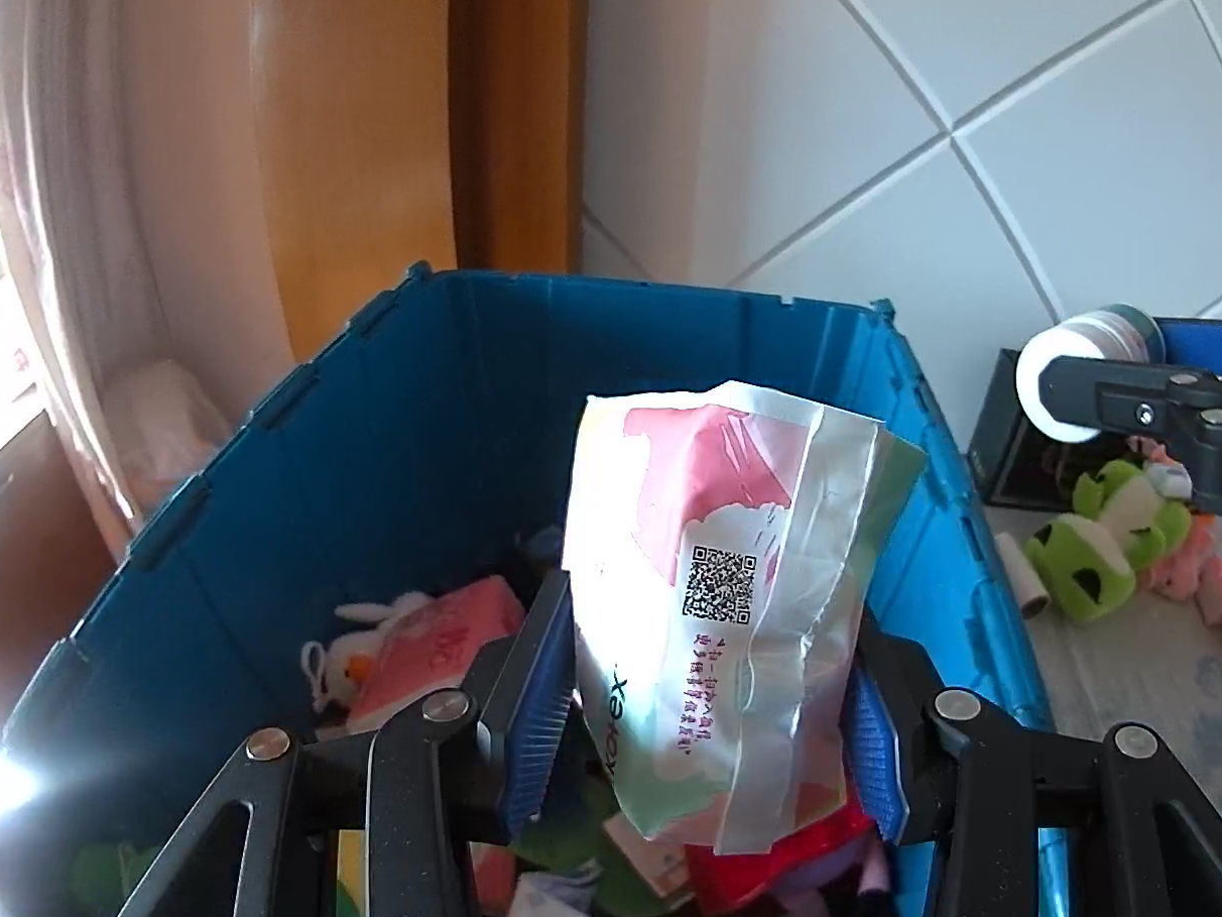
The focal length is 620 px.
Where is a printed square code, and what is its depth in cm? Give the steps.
Position in the image: (723, 578)
Opposite edges: (714, 622), (726, 551)
Size in pixels = sqrt((726 - 714)^2 + (622 - 551)^2) = 72 px
True size ≈ 1.0 cm
Distance = focal length * true size / size in pixels = 620 * 1.0 / 72 = 8.6 cm
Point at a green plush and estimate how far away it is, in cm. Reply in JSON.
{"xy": [1076, 555], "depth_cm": 57.7}
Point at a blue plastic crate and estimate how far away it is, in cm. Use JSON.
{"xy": [392, 468], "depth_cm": 43.5}
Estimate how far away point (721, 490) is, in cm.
8.6
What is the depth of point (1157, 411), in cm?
12.1
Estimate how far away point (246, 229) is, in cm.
85.3
